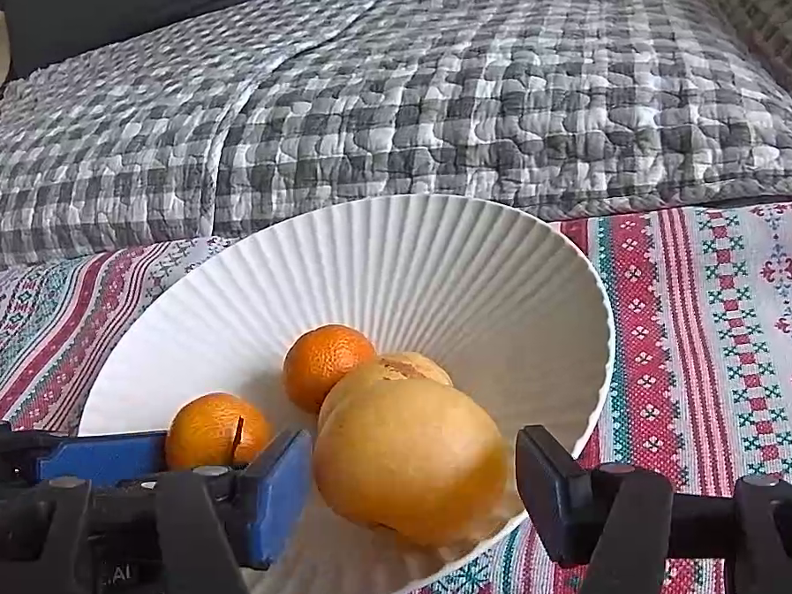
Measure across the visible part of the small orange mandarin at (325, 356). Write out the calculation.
Actual span ≈ 3.7 cm
Edges: (287, 395), (353, 330)
Span in pixels = √((353 - 287)² + (395 - 330)²) = 93 px
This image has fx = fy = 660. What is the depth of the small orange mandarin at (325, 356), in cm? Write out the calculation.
Distance = focal length × actual span / span in pixels = 660 × 3.7 / 93 = 26.3 cm
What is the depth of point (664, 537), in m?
0.07
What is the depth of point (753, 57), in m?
0.44
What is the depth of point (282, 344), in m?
0.29
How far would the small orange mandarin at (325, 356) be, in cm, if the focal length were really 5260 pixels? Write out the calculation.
Distance = focal length × actual span / span in pixels = 5260 × 3.7 / 93 = 209.3 cm
